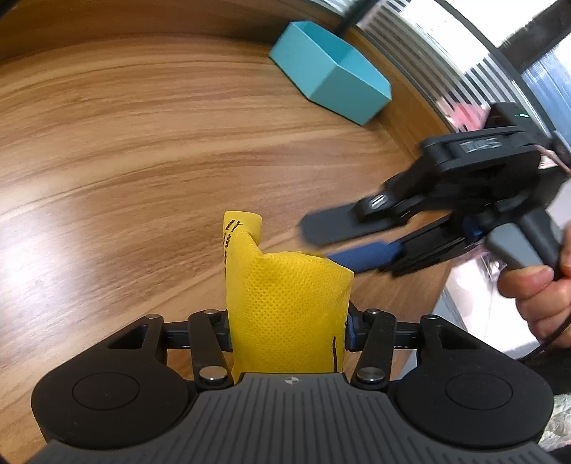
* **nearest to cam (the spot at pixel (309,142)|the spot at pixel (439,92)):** the spot at pixel (309,142)
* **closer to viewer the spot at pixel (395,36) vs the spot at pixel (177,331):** the spot at pixel (177,331)
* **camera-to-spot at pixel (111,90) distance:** 22.2 cm
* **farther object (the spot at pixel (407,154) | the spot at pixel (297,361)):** the spot at pixel (407,154)
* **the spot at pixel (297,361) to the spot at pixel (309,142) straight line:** 33.6 cm
